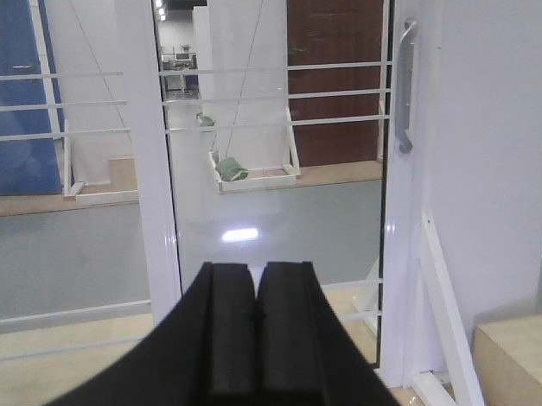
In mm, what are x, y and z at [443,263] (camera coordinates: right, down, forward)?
(475, 165, 1213)

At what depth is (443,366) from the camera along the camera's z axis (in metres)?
1.260

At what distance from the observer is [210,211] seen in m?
1.232

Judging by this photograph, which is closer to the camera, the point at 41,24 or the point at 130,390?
the point at 130,390

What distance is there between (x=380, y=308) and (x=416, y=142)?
0.530 metres

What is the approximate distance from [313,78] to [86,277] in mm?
843

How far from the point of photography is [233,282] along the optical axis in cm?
10.2

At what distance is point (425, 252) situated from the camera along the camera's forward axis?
1236 mm

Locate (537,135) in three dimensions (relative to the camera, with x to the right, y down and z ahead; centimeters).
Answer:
(74.0, -19.0, 121.3)

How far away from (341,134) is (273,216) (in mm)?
305

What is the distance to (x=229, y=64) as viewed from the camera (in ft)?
3.597

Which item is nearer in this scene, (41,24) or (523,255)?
(41,24)

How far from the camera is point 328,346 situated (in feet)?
0.267

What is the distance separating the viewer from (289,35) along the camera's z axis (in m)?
1.059

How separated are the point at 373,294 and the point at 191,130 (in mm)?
766

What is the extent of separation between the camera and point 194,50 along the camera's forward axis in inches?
42.49
